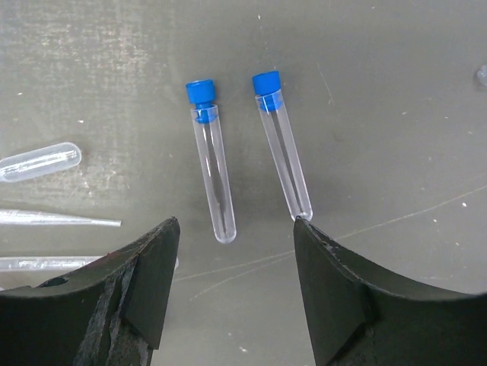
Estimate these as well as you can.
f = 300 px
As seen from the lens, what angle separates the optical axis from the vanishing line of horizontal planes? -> ~68°
